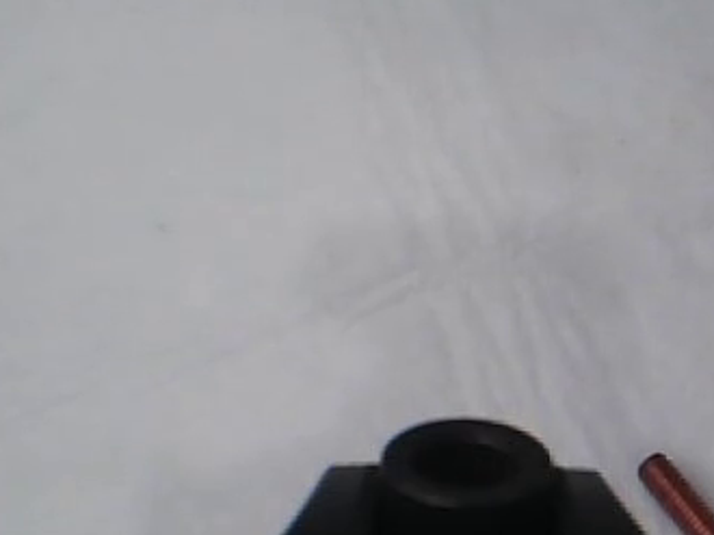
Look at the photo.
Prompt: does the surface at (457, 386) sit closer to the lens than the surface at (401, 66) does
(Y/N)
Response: Y

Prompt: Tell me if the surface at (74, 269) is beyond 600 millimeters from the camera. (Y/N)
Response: N

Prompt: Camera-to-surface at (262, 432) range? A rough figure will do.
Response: 295 millimeters

